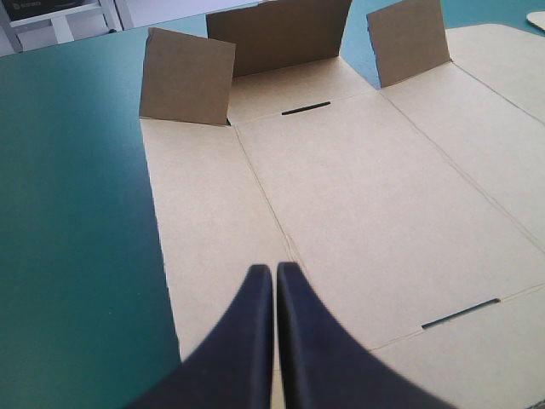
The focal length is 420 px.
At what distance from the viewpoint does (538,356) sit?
0.267 metres

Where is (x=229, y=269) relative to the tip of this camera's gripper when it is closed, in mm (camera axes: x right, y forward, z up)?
(-32, 202, -34)

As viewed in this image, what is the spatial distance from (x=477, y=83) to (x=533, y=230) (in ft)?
0.761

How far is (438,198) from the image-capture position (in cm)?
37.4

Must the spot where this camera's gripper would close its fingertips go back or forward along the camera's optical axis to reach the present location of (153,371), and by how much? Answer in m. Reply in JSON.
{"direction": "forward", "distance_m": 0.156}

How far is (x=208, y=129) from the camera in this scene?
46.1 cm

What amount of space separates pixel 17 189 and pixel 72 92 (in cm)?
18.6

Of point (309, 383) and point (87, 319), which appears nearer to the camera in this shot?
point (309, 383)

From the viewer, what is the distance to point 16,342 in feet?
0.978

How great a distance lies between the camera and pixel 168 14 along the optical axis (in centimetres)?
285.3

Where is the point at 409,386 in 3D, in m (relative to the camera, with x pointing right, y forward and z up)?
(0.021, 0.063, -0.030)

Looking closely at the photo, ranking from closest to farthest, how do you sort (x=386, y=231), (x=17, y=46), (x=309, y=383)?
1. (x=309, y=383)
2. (x=386, y=231)
3. (x=17, y=46)

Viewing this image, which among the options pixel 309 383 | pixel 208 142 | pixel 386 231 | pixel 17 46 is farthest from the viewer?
pixel 17 46

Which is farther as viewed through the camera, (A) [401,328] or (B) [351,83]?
(B) [351,83]

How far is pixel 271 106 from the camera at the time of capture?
502mm

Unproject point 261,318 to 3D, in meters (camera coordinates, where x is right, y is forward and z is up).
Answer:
(-0.002, 0.087, -0.028)

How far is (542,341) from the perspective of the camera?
27.4 cm

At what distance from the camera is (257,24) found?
48.2 cm

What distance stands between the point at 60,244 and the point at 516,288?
0.360 metres

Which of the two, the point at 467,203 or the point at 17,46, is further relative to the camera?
the point at 17,46

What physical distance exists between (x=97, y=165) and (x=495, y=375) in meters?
0.389

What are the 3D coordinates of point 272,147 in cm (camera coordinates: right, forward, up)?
(0.4, 44.3, 3.8)

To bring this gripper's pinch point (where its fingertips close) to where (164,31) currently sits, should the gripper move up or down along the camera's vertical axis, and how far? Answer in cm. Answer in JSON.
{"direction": "up", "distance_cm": 17.4}

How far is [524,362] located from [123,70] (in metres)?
0.561

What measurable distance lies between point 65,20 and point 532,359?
2937mm

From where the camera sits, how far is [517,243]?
0.332 meters

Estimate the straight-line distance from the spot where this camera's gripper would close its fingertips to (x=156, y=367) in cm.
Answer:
19.7
